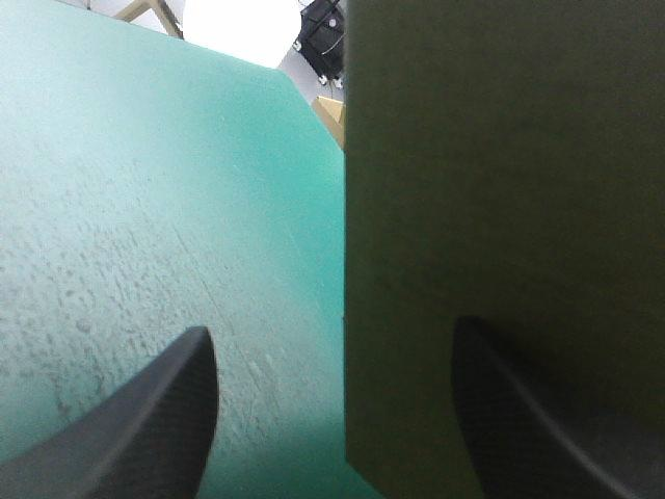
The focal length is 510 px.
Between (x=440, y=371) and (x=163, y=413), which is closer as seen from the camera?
(x=163, y=413)

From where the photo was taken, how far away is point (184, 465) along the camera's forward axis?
9.5cm

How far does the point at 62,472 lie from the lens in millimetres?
65

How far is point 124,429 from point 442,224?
0.079 metres

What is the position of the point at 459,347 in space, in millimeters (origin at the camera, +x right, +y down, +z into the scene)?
(28, 27, 112)

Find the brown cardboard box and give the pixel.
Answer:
[499,208]

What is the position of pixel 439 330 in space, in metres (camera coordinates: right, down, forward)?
(0.028, 0.027, 0.130)

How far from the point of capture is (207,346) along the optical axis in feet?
0.360

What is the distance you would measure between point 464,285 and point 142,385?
73 millimetres

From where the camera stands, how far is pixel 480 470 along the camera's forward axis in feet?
0.341

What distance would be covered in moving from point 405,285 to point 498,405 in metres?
0.045

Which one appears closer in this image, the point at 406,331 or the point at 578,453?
the point at 578,453

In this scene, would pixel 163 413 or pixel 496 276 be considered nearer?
pixel 163 413

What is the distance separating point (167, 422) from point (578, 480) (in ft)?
0.205

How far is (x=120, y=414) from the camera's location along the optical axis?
0.264 ft

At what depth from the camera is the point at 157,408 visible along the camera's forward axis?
84 mm

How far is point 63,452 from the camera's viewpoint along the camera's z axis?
0.070 m

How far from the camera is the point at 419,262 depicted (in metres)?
0.129
